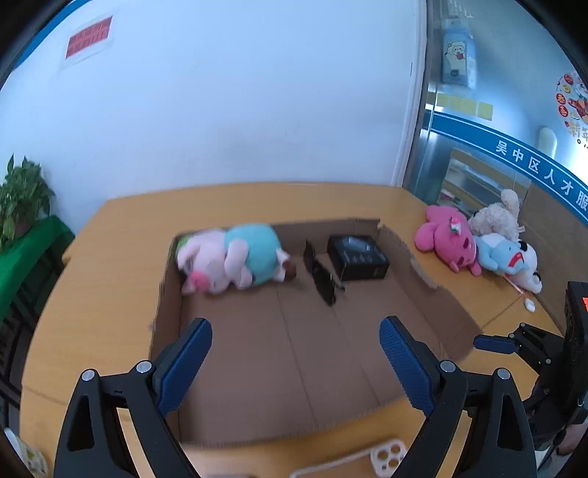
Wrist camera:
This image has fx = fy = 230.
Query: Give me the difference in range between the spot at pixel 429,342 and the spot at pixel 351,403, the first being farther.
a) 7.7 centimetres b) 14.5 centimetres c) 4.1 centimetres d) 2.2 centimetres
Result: a
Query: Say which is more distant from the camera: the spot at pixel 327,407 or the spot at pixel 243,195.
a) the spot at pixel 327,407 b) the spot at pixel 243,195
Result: b
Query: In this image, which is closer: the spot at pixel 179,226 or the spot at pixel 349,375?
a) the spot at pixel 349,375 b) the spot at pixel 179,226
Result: a
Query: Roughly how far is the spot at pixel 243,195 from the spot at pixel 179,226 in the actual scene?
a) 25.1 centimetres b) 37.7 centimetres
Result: a
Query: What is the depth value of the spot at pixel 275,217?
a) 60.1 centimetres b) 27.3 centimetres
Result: a
